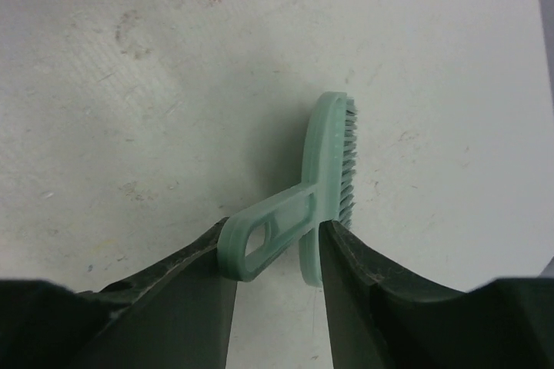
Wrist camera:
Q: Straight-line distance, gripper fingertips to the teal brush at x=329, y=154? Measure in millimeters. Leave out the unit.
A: 63
